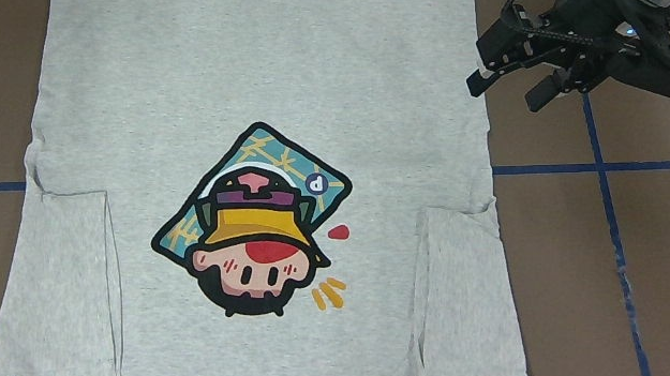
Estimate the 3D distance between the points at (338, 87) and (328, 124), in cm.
5.1
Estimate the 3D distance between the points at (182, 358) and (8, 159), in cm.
29.5
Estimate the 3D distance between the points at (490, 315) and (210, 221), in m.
0.313
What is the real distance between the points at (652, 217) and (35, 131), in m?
0.707
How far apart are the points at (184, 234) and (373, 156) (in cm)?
22.6
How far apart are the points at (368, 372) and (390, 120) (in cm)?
27.8
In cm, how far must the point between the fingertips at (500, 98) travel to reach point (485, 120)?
12.8
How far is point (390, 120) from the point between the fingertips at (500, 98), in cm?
15.8
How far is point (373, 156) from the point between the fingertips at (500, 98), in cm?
16.7
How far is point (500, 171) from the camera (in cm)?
84.8
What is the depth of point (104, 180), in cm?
81.9
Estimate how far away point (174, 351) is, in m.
0.750
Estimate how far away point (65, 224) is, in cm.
79.6
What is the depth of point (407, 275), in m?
0.790
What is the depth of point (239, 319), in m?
0.767
